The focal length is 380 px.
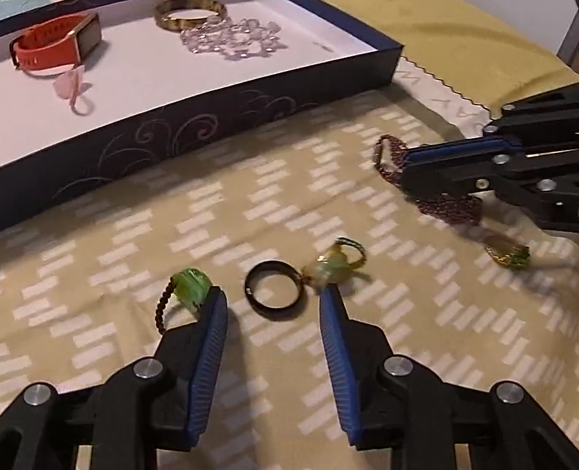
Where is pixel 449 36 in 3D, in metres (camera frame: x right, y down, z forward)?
(0.181, -0.215, 0.349)

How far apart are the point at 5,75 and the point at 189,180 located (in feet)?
0.574

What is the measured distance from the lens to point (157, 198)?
6.14 inches

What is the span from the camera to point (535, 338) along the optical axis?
0.470 ft

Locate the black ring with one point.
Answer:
(273, 289)

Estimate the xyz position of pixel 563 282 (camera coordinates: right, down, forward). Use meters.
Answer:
(0.148, 0.029, 0.164)

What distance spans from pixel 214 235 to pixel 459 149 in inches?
4.58

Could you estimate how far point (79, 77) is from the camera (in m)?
0.185

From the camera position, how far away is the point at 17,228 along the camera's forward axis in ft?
0.431

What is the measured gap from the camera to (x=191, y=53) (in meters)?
0.232

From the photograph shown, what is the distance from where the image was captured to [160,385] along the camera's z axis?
0.250 ft

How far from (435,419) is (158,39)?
0.279 meters

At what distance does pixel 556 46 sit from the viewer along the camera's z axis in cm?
112.8

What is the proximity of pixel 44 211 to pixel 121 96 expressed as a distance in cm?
8.9

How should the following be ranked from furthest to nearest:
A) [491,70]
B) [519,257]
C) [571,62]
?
[571,62] > [491,70] > [519,257]

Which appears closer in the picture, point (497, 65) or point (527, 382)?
point (527, 382)

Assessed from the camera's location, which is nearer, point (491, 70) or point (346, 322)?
point (346, 322)

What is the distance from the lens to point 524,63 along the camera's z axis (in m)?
0.358
